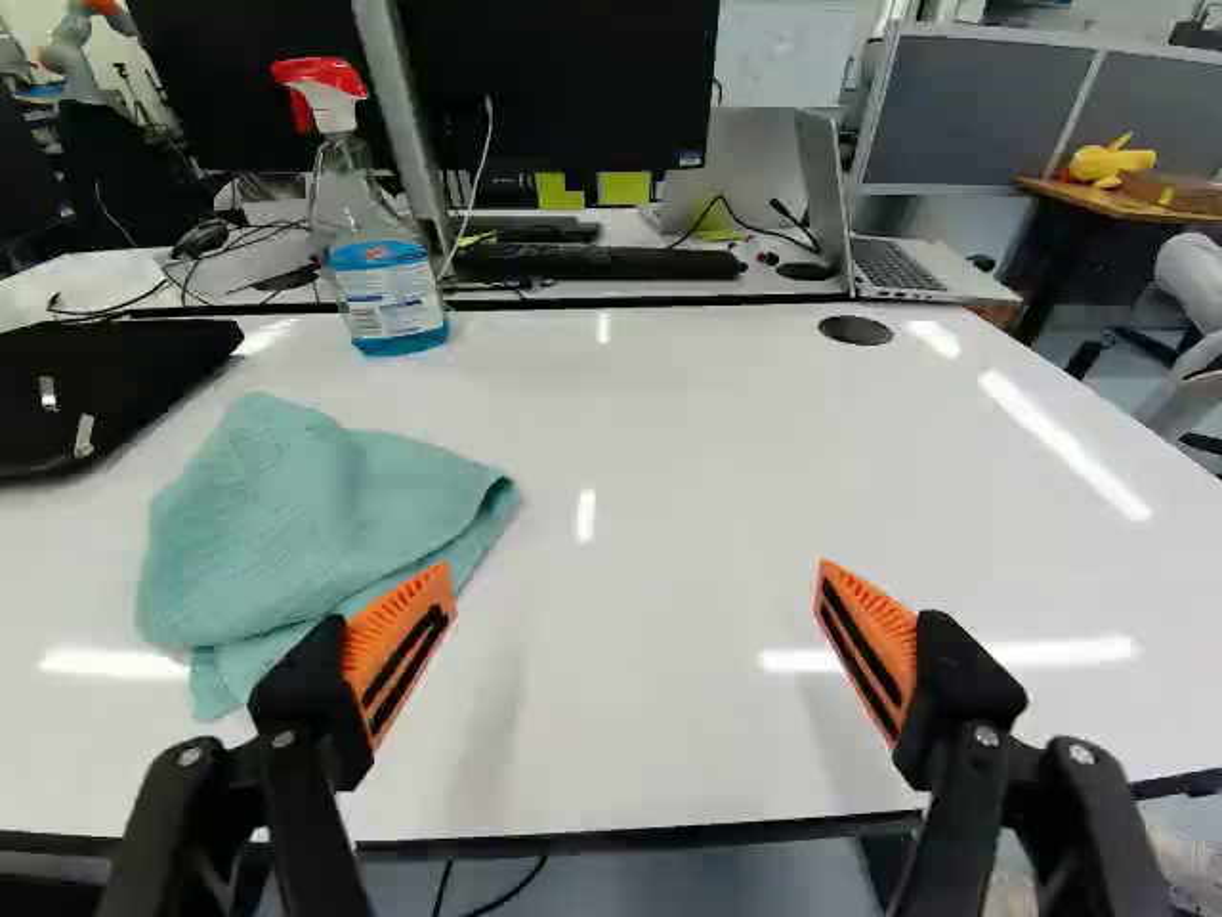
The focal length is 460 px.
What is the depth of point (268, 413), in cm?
31.6
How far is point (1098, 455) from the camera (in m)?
0.386
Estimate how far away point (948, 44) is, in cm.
120.3
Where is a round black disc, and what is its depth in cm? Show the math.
Position in the image: (856, 329)
Edges: (818, 330), (890, 330)
Size in the image = 890 - 818 = 72 px
True size ~ 9.2 cm
Depth = focal length * true size / size in the image = 460 * 9.2 / 72 = 58.8 cm
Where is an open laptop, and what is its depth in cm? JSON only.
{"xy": [896, 268], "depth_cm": 71.2}
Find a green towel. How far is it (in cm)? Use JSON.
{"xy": [316, 526], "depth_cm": 28.0}
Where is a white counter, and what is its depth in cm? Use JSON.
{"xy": [667, 461], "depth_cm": 37.9}
